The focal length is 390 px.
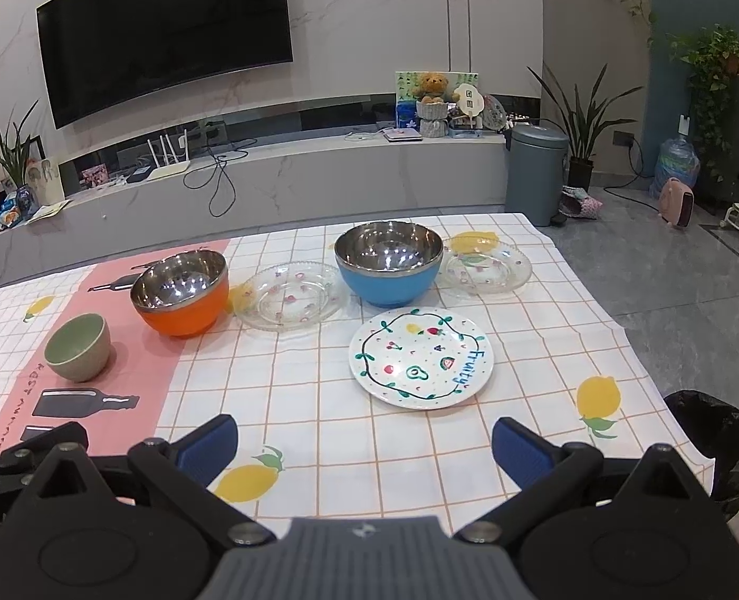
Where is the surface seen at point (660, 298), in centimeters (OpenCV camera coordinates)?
(103.3, -2.5, 113.1)

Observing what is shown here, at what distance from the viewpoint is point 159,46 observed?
1.269 m

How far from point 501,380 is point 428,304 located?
0.145 m

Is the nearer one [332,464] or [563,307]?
[332,464]

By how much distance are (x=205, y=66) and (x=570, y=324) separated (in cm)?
168.0

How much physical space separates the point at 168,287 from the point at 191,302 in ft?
0.297

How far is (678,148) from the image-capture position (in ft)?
5.464

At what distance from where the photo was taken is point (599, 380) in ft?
1.188

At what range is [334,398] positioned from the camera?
370mm

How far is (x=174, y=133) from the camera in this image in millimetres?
1574

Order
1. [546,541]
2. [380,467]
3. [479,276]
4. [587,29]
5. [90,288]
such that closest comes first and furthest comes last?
[546,541], [380,467], [479,276], [90,288], [587,29]

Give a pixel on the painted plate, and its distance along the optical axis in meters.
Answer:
(421, 358), 0.408 meters

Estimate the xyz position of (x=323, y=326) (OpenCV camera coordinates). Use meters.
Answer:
(-0.054, 0.030, 0.460)

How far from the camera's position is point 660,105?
167.7 centimetres

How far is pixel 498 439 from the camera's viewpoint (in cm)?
12.2

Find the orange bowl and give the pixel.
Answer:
(181,292)

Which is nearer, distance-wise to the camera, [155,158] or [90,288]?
[90,288]

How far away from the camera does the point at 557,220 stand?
156.3 centimetres

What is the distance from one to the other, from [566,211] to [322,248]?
1427 mm

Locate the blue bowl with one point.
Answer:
(389, 271)
